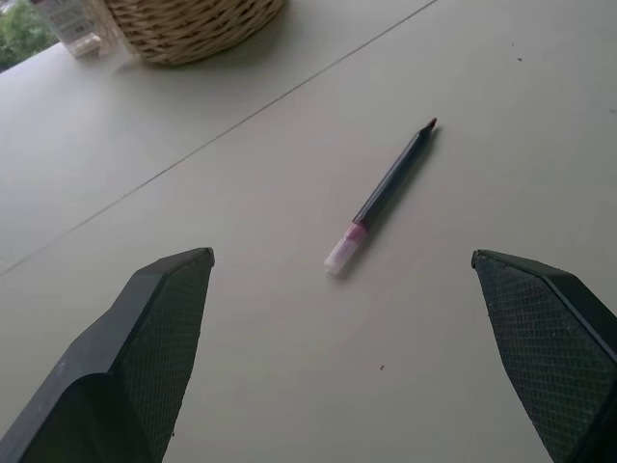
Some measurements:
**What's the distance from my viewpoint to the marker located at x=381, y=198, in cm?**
23.7 centimetres.

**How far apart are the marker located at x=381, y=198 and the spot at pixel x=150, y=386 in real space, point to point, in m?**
0.193 metres.

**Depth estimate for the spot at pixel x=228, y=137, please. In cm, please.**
31.3 centimetres.

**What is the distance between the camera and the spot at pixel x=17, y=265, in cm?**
28.5 centimetres.

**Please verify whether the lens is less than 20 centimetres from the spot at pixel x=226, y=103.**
Nope.

